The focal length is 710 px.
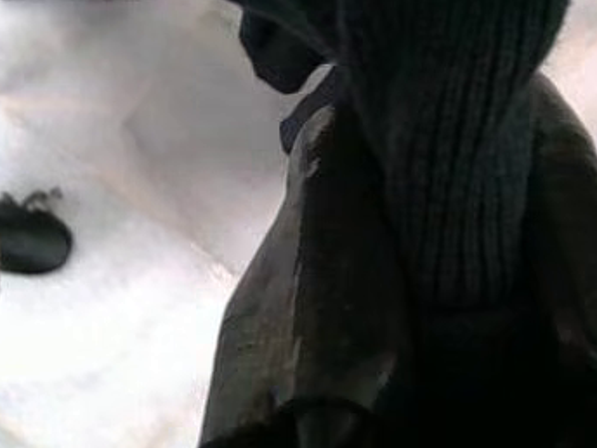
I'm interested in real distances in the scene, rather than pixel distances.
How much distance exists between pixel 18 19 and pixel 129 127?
160 mm

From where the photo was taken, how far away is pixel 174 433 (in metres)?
0.75

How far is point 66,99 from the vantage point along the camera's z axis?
2.344 feet

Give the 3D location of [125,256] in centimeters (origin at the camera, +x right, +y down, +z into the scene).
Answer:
(-17.8, 3.2, 73.3)

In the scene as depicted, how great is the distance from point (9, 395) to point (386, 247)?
74.9 centimetres

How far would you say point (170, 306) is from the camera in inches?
29.29

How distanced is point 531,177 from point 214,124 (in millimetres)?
693

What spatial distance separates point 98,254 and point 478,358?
70.3cm

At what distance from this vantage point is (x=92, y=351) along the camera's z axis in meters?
0.74

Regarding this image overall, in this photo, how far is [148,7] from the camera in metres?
0.72

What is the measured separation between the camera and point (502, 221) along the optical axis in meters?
0.06

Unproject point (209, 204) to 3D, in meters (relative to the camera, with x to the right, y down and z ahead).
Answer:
(-0.094, -0.023, 0.744)

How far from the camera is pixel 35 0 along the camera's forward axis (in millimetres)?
707

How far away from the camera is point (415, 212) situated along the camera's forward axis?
0.06 metres

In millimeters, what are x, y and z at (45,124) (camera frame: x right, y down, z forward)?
(-260, -104, 712)

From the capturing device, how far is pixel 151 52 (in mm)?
726

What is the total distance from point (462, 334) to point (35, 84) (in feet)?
2.38

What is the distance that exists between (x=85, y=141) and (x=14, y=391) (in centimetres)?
26.2
